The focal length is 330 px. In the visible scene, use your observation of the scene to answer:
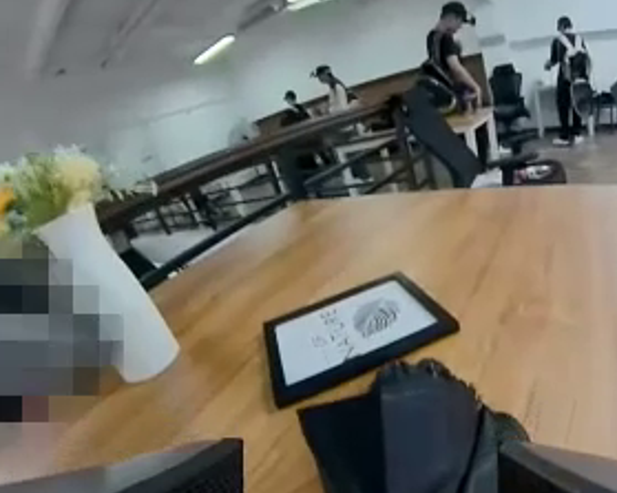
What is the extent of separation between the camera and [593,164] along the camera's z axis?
2728 millimetres

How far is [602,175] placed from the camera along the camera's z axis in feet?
7.98

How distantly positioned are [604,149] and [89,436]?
493.0cm

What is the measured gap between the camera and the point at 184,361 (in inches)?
17.86

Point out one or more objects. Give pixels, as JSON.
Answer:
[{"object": "umbrella", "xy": [408, 441]}]

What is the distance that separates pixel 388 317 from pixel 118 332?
1.147 ft

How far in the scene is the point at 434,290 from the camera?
0.40 m

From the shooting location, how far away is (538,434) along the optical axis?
0.18 meters

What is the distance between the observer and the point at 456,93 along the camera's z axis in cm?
237.1

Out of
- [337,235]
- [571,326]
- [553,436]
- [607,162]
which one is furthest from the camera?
[607,162]

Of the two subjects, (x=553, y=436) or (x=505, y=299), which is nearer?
(x=553, y=436)

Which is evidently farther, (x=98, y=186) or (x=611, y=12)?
(x=611, y=12)

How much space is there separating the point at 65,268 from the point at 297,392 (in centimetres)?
32.2

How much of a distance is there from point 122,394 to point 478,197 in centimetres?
73.9

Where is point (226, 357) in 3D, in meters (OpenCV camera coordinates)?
(-0.111, 0.143, 0.431)

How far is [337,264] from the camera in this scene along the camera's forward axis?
22.85 inches

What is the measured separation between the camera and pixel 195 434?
12.53 inches

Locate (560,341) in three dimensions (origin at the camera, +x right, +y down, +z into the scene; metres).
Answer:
(0.233, 0.087, 0.249)
